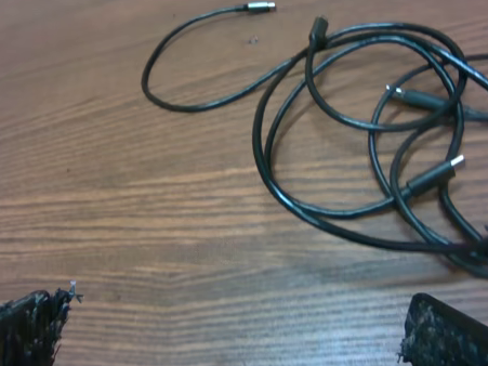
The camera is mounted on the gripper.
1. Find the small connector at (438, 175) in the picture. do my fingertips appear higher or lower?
lower
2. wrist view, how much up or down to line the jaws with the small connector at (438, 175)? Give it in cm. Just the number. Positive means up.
0.1
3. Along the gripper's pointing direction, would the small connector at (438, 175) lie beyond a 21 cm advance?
no
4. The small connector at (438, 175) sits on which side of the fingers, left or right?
right
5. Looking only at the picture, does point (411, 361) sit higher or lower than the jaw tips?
lower
